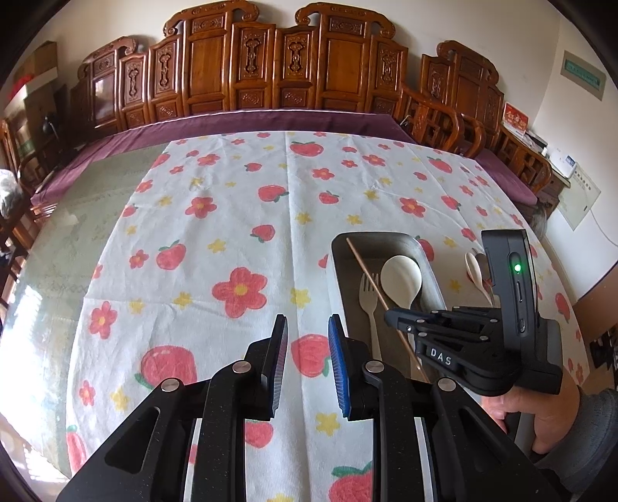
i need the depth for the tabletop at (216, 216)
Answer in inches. 14 inches.
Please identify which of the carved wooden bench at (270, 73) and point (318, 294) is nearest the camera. Point (318, 294).
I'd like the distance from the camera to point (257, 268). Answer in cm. 31 centimeters.
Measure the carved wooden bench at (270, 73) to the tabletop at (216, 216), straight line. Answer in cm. 103 centimeters.
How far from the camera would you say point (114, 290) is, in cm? 26 centimeters.
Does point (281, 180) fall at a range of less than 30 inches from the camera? Yes.
